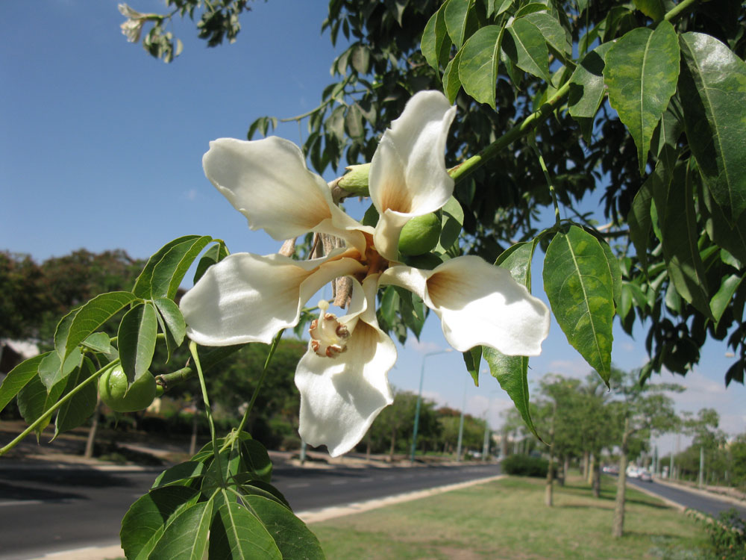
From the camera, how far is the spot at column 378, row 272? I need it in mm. approx. 269 mm
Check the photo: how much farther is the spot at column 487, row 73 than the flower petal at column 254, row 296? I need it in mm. approx. 77 mm
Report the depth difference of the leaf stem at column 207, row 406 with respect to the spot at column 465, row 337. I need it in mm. approx. 85 mm
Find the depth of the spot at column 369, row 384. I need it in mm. approx. 251 mm
